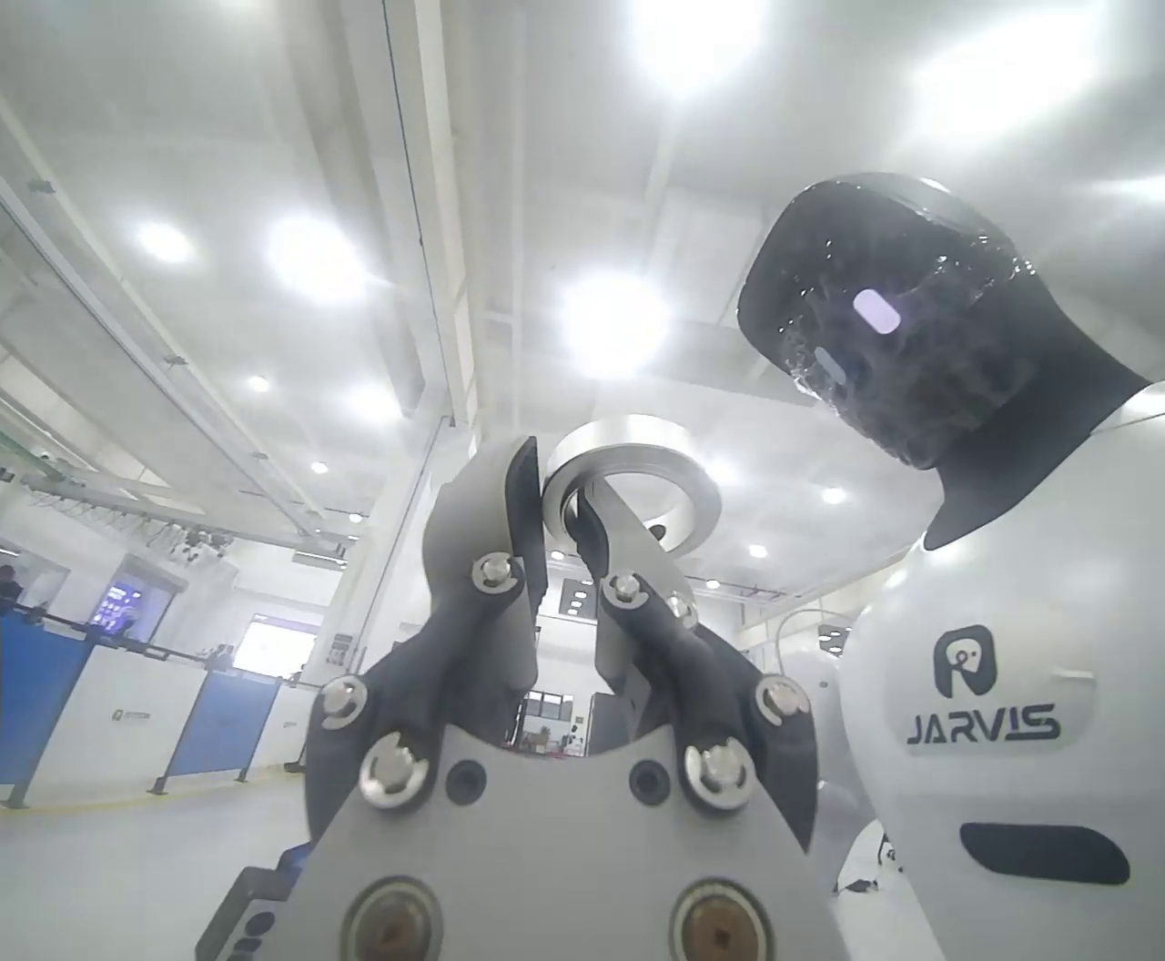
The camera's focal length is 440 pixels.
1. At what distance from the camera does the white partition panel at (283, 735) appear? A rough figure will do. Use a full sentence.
The camera depth at the white partition panel at (283, 735) is 4635 mm.
